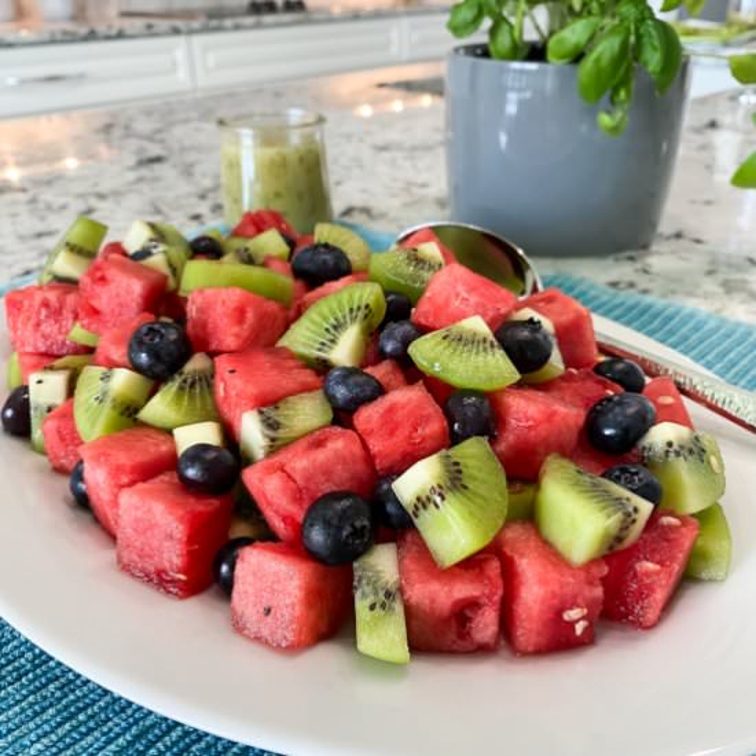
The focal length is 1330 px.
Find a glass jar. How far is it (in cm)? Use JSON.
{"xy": [275, 167], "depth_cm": 61.8}
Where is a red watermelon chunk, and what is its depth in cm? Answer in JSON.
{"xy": [308, 477], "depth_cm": 36.7}
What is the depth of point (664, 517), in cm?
37.0
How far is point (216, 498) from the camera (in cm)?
37.6
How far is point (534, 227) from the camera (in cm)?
60.1
